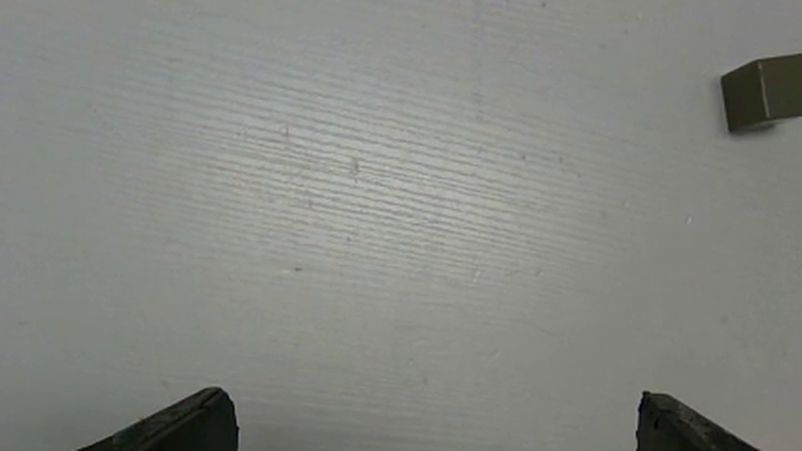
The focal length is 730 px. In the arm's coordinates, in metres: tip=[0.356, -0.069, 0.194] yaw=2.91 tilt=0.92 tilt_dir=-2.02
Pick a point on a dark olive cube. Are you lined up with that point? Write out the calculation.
Dark olive cube: at (771, 89)
Where the gripper would land, going straight down: (339, 365)
Gap right in the picture ≈ 0.198 m
Gap up in the picture ≈ 0.129 m
Picture right, in the arm's axes = (cos(yaw), sin(yaw)) = (cos(2.91), sin(2.91)) = (-0.973, 0.230)
Picture up, in the arm's axes = (-sin(yaw), cos(yaw)) = (-0.230, -0.973)
Move = gap right × picture right + gap up × picture up = 0.198 × (-0.973, 0.230) + 0.129 × (-0.230, -0.973) = (-0.222, -0.080) m
Target = tip + move = (0.356, -0.069) + (-0.222, -0.080) = (0.134, -0.149) m
Distance to move = √((-0.222)² + (-0.080)²) = 0.236 m
Lined up (within 0.02 m)? 0.236 ≥ 0.02, so no
